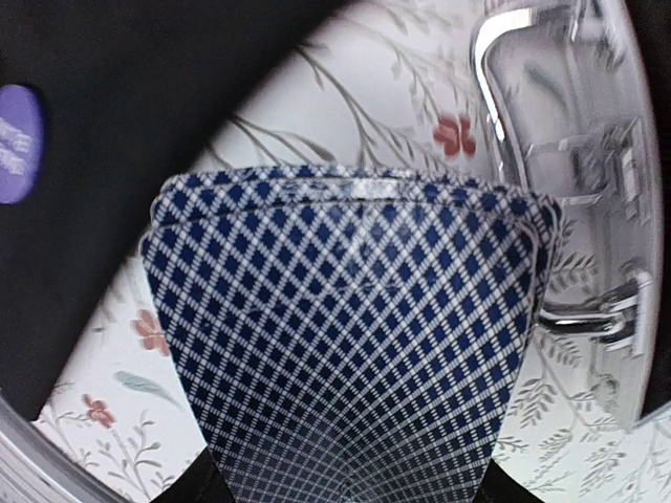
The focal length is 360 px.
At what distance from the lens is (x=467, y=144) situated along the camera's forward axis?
0.100 m

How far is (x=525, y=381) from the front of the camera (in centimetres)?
12.2

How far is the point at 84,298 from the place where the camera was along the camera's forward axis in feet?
0.346

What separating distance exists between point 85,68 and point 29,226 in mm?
62

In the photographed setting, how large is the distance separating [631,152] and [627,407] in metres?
0.092

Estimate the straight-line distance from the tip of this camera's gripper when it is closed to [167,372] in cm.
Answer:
7.2

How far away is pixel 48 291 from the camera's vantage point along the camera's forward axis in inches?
4.14

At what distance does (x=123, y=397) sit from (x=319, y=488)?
0.107 m

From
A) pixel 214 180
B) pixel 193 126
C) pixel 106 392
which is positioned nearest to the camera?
pixel 214 180

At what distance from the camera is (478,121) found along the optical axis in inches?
3.87

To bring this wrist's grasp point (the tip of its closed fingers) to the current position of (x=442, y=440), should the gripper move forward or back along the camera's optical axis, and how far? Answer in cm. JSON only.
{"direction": "back", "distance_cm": 3.7}

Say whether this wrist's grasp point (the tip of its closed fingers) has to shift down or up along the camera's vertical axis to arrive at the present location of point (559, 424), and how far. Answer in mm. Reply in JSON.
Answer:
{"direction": "down", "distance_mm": 29}

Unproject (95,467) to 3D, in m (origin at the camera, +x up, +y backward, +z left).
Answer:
(-0.119, -0.139, 0.132)

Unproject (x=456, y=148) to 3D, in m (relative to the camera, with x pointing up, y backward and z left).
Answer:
(0.030, -0.101, -0.036)

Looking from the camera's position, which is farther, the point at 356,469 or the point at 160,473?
the point at 160,473

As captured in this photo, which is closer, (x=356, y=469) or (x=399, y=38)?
(x=356, y=469)

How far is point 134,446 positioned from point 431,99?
0.617 ft

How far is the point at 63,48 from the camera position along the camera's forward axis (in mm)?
86

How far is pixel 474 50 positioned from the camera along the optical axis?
93mm

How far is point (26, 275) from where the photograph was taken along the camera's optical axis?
10.5cm

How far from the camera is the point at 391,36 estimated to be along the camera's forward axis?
0.303 feet

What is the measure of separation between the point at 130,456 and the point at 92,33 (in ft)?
0.595

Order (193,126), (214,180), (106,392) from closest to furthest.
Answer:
1. (214,180)
2. (193,126)
3. (106,392)

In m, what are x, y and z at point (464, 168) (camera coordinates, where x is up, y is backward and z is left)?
(0.025, -0.102, -0.039)

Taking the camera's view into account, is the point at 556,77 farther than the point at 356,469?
Yes

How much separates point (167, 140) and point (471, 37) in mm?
97

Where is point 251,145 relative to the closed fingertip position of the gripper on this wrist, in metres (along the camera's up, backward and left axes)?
(0.083, -0.007, 0.027)
